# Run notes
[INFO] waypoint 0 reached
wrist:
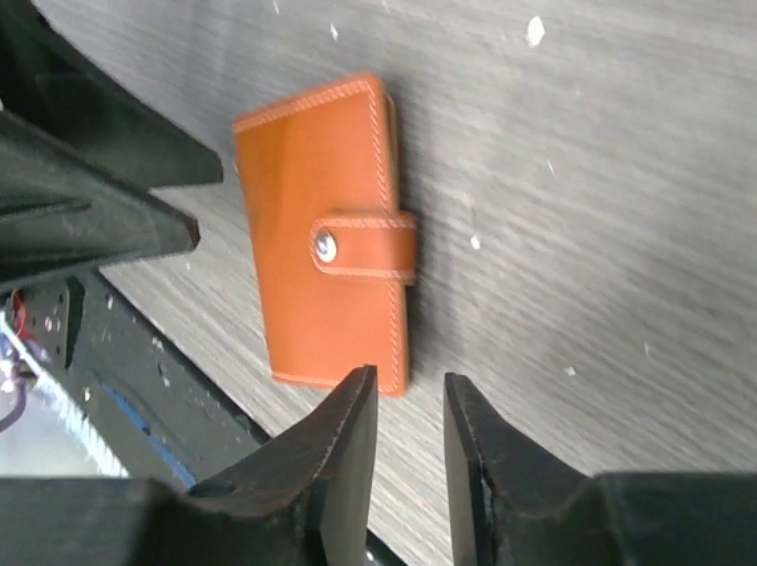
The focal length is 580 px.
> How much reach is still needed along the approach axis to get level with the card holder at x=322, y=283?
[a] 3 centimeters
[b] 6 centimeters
b
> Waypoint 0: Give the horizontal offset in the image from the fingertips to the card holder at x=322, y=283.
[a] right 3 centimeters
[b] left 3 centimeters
b
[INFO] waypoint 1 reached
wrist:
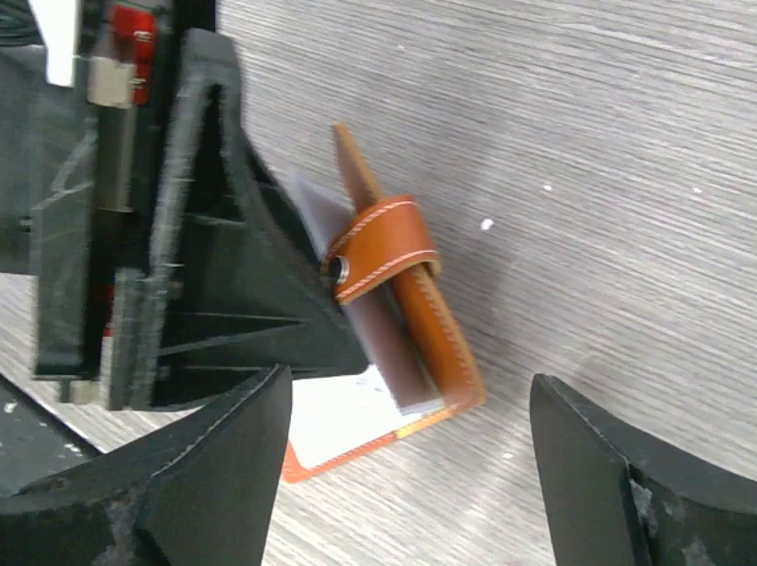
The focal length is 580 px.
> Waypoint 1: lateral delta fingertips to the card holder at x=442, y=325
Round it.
Right 1 centimeter.
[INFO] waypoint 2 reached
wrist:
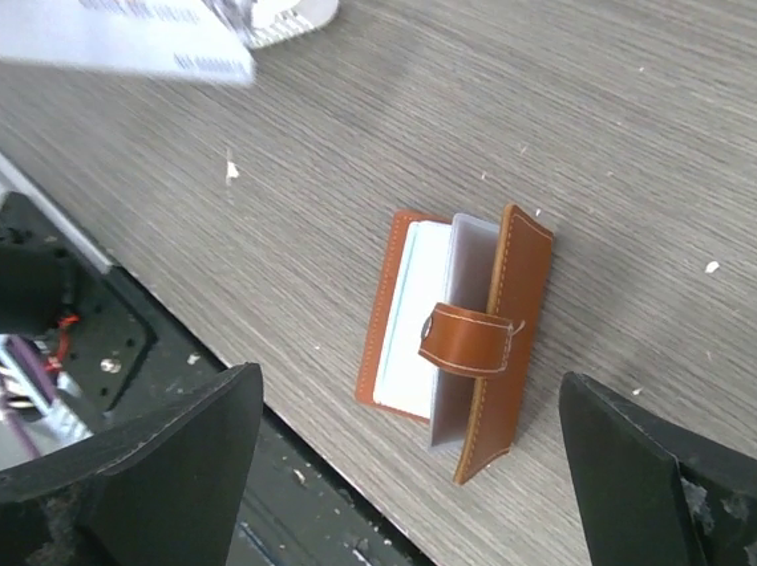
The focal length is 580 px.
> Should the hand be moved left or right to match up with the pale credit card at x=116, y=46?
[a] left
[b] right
a
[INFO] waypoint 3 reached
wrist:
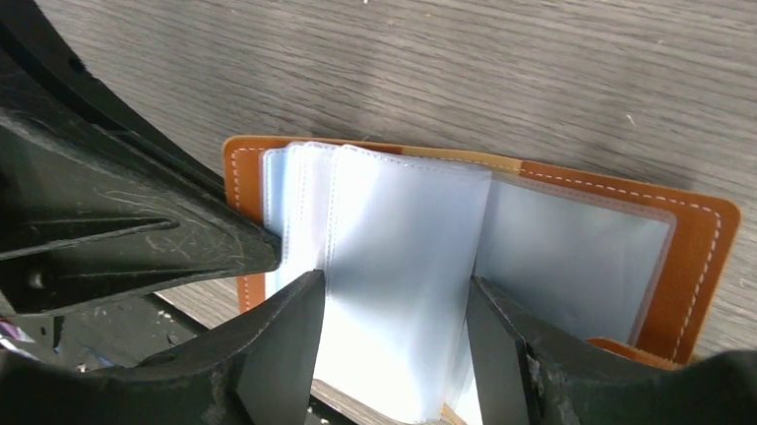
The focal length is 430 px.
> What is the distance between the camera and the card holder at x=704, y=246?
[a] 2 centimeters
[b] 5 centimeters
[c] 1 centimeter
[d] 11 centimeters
d
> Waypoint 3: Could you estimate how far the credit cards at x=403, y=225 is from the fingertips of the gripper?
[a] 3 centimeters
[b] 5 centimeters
a
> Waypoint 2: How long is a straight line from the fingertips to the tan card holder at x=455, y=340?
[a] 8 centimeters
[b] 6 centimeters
b
